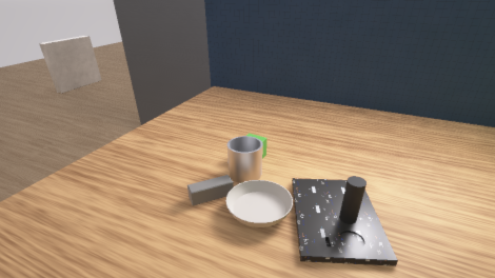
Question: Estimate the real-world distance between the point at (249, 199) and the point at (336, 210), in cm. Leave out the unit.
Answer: 14

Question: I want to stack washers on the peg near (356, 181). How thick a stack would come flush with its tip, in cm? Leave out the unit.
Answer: 7

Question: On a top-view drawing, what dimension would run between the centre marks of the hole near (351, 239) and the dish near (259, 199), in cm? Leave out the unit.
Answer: 15

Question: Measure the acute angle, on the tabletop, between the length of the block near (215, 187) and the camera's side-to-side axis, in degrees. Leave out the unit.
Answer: 25

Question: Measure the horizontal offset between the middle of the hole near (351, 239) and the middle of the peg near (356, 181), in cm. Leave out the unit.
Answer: 4

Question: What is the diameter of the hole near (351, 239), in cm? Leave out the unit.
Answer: 3

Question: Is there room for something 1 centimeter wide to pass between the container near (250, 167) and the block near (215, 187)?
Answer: yep

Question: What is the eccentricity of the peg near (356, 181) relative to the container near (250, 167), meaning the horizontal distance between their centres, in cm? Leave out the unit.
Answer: 21

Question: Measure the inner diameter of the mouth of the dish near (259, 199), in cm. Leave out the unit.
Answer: 10

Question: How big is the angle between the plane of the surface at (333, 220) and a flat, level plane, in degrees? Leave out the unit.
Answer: 1

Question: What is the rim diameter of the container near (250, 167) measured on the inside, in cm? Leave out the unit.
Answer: 6

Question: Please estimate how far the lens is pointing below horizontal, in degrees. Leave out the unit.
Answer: 28

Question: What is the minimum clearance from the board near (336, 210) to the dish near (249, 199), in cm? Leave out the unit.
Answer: 1

